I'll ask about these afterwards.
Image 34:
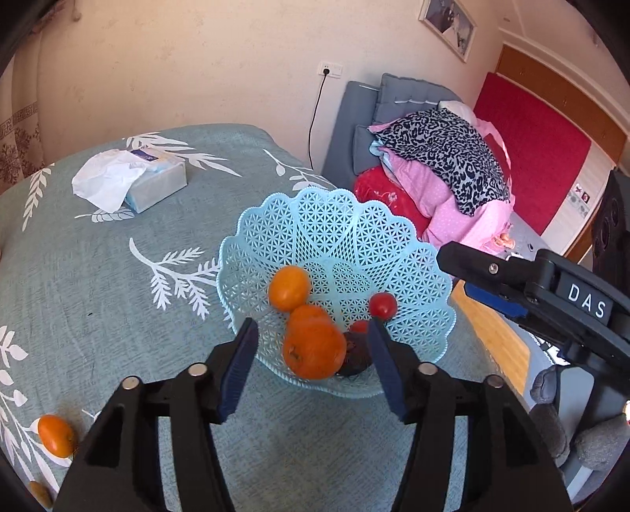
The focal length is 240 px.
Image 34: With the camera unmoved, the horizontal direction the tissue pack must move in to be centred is right.
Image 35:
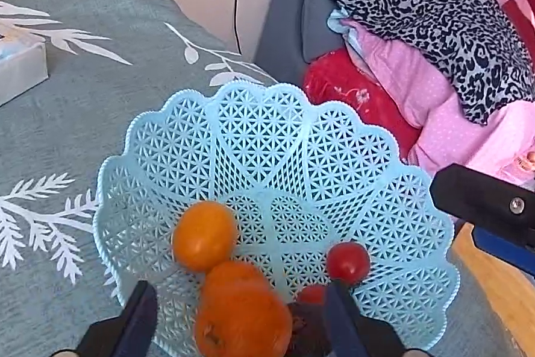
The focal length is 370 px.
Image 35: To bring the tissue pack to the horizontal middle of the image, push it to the right.
